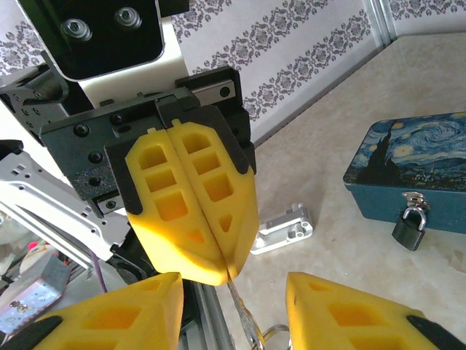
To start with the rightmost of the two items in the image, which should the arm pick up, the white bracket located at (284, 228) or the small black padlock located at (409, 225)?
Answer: the small black padlock
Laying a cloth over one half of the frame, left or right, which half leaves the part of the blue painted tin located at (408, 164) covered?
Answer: right
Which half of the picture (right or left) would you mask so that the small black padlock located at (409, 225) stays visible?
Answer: left
